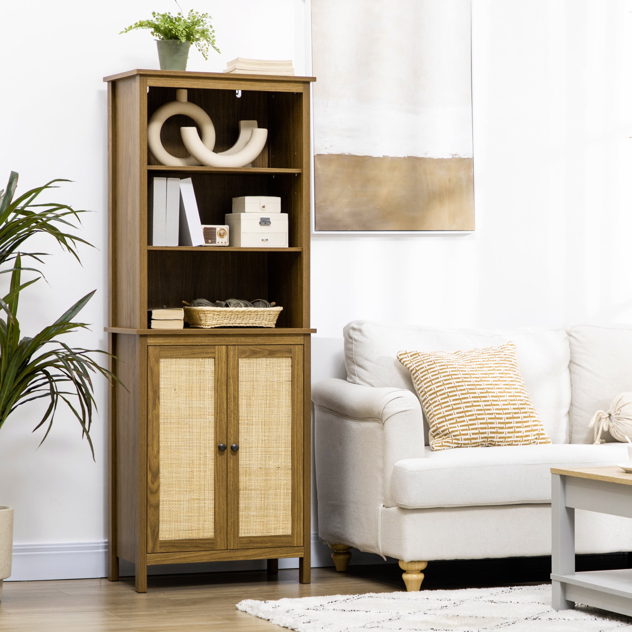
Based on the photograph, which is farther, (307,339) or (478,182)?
(478,182)

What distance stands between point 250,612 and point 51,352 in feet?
3.50

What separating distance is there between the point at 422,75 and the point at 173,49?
155cm

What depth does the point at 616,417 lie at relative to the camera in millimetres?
6981

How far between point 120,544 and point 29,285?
1.03 metres

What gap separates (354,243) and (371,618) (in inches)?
97.4

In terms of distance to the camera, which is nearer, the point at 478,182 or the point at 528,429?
the point at 528,429

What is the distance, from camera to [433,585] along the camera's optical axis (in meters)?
6.61

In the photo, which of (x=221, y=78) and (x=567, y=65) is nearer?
(x=221, y=78)

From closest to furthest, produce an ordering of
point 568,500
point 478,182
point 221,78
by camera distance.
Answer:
point 568,500
point 221,78
point 478,182

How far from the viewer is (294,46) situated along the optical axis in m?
7.35

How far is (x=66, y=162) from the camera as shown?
685cm

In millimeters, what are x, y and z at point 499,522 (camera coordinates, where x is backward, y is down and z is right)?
(-6188, 700, 623)

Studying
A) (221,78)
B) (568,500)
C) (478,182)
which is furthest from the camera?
(478,182)

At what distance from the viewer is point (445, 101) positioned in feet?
25.4

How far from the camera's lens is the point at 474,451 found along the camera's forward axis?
6284 mm

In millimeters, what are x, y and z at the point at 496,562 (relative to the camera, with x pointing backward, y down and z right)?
(-7351, 991, 726)

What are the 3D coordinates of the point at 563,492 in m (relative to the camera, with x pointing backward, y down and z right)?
(-5.45, 0.53, 0.74)

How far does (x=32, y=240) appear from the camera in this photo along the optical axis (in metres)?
6.81

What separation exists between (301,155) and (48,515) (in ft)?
5.38

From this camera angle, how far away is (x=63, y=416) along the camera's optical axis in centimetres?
685

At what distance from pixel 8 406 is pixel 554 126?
3.15 metres

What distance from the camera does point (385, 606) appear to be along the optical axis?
223 inches
